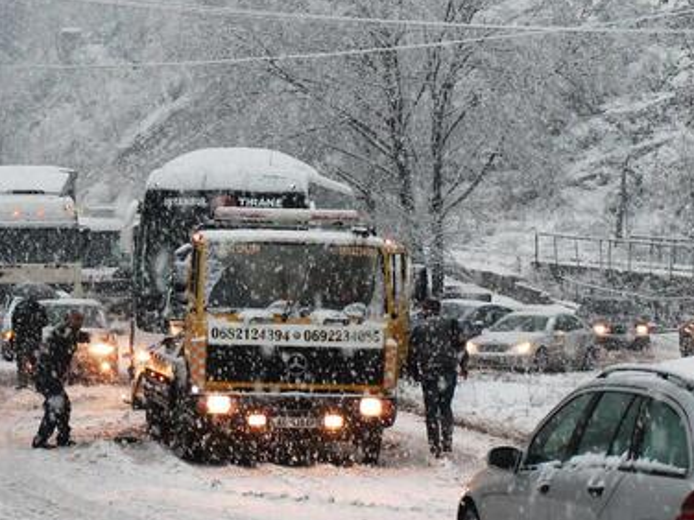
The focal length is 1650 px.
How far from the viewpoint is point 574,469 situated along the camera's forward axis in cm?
896

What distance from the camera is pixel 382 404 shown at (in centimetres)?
1859

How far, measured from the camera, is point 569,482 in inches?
351

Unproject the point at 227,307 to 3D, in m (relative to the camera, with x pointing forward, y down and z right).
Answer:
(18.68, 0.54, -1.35)

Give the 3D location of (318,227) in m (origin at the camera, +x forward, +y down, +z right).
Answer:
(21.35, -0.42, -0.37)

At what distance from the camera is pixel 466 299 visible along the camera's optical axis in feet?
141

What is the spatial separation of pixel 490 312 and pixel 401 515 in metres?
25.8

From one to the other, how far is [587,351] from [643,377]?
2973 cm

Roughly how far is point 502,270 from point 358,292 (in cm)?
3743

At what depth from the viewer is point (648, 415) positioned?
8457 mm

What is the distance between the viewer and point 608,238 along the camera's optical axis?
53.2m

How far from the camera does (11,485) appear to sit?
16068mm

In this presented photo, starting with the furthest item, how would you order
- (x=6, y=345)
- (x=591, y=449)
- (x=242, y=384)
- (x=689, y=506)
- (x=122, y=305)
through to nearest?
1. (x=122, y=305)
2. (x=6, y=345)
3. (x=242, y=384)
4. (x=591, y=449)
5. (x=689, y=506)

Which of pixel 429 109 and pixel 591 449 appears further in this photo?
pixel 429 109

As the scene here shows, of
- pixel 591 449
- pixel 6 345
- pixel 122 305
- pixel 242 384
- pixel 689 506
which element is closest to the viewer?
pixel 689 506

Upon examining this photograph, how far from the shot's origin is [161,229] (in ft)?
89.4

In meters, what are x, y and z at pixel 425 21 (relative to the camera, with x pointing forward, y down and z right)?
(38.37, -5.54, 1.81)

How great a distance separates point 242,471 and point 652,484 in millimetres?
10629

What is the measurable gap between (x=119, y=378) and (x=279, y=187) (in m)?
8.50

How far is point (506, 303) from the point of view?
41231 mm

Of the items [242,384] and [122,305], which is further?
[122,305]

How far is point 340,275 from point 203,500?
450 cm
